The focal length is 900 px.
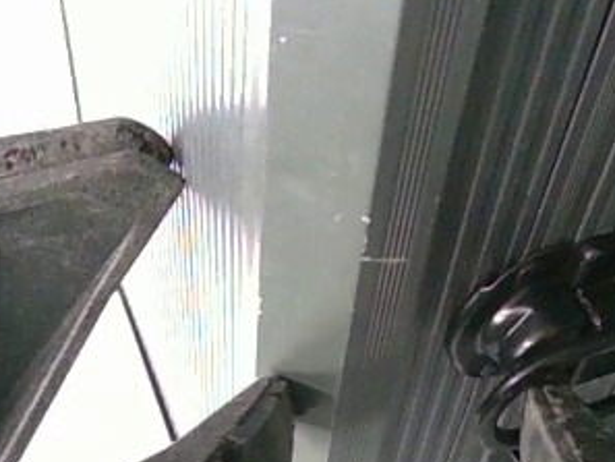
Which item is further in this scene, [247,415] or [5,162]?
[5,162]

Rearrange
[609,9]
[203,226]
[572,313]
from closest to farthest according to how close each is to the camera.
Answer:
[609,9]
[572,313]
[203,226]

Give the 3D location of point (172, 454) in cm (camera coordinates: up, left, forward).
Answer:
(-2.6, 1.5, 10.7)

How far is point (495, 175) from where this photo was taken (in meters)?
0.119

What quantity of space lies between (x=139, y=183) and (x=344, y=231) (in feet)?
0.232

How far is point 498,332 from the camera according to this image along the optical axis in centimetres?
13.9

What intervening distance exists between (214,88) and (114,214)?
0.143 ft

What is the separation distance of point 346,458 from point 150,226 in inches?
2.38

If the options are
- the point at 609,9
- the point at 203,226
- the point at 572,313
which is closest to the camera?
the point at 609,9

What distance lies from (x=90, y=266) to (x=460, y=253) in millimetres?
85

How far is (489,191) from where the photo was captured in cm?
12.0

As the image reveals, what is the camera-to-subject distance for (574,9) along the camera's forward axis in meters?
0.102

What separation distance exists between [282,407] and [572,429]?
4.2 cm

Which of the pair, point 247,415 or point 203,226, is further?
point 203,226

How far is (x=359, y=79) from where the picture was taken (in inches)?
4.00

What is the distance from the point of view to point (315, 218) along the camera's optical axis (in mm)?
120

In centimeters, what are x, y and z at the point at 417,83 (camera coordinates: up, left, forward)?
(1.6, -1.3, 10.1)

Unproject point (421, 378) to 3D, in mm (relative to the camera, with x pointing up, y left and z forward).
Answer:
(-25, -19, 150)

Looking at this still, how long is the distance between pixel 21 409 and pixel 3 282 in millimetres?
29

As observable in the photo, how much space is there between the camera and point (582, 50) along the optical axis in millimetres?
107

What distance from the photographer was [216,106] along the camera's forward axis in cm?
14.8

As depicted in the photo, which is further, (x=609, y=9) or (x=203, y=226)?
(x=203, y=226)

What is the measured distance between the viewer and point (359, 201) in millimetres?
113
